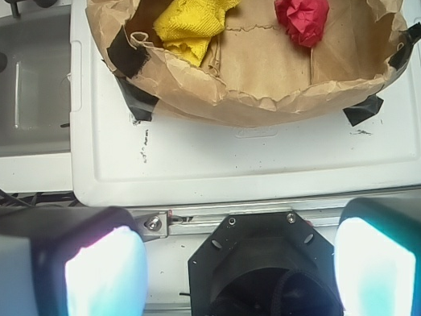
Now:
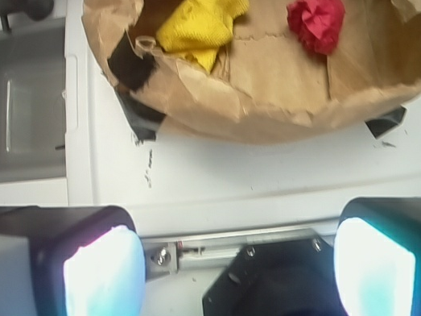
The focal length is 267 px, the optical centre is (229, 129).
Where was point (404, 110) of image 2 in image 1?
[381, 100]
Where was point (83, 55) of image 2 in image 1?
[87, 41]
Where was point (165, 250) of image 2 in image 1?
[157, 218]
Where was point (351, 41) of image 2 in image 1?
[335, 35]
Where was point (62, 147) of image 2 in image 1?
[67, 125]
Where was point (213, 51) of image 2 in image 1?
[205, 41]
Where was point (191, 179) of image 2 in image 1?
[182, 157]
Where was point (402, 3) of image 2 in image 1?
[376, 3]
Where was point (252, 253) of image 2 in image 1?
[233, 223]
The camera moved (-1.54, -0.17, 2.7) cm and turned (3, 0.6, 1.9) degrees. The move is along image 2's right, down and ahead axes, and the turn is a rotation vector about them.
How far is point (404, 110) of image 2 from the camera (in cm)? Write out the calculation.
In image 1: (381, 100)
Lens distortion: too large to triangulate
Depth ≈ 26.6 cm
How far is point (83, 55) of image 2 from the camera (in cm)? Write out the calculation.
In image 1: (87, 41)
Lens distortion: too large to triangulate
Depth ≈ 28.3 cm
